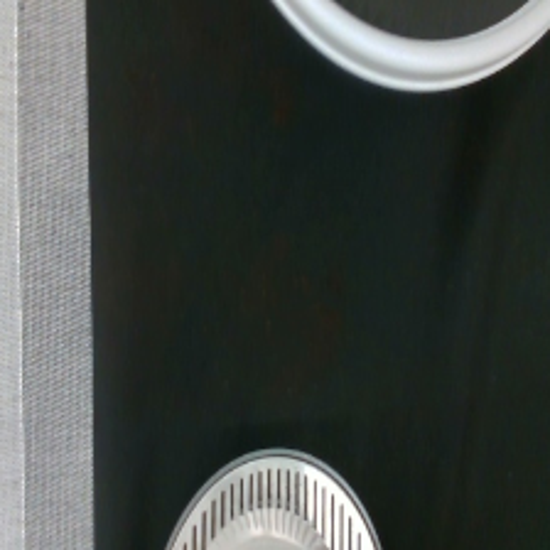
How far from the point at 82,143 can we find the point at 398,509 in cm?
26.2

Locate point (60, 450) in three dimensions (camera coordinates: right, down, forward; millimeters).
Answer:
(-140, 73, 380)

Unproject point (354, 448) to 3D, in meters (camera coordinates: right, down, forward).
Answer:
(0.048, 0.077, 0.406)

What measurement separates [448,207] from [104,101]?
23.3cm

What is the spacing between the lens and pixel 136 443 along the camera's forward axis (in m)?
0.386

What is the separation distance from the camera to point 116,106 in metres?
0.387

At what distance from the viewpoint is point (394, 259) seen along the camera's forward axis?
1.352ft

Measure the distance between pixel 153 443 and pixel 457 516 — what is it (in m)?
0.207

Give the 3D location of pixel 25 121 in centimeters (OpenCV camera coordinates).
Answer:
(-16.1, -6.4, 38.0)

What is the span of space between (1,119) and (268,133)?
0.166m

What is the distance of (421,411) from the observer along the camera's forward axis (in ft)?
1.354

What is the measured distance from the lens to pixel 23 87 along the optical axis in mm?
380

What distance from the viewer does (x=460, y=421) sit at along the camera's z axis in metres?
0.417

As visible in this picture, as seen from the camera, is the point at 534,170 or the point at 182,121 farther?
the point at 534,170

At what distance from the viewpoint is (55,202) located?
382mm

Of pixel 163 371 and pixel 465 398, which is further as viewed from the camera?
pixel 465 398

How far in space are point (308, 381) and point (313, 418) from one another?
17 millimetres

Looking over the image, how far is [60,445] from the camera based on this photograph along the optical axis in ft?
1.248

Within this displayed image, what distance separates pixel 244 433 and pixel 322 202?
11.5 cm

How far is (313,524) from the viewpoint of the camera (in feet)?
1.225
